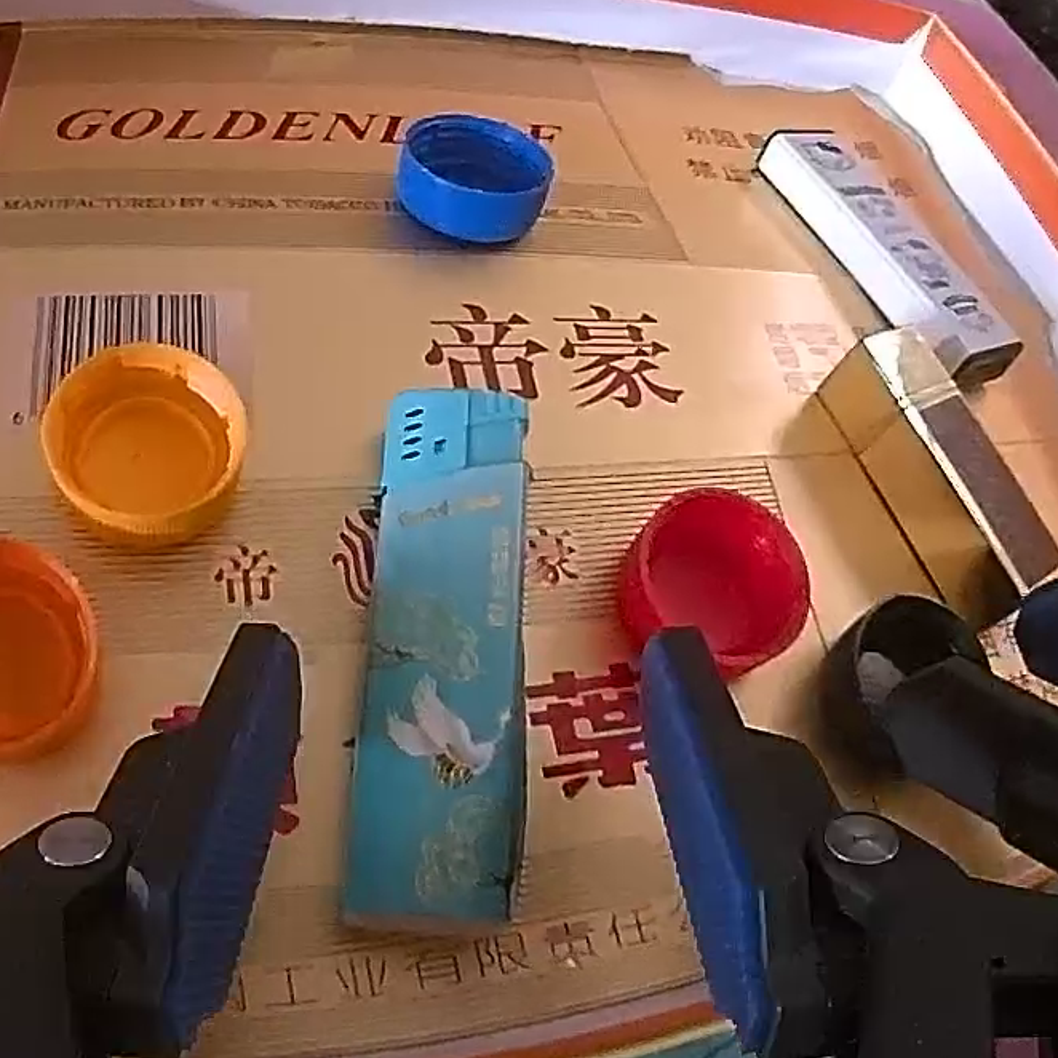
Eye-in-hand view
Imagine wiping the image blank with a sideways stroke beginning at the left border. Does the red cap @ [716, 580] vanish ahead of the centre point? no
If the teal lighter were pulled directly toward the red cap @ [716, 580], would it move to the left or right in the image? right
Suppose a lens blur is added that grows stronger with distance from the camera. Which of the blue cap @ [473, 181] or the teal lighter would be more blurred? the blue cap
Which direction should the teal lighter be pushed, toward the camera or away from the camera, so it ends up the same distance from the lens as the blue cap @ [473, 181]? away from the camera
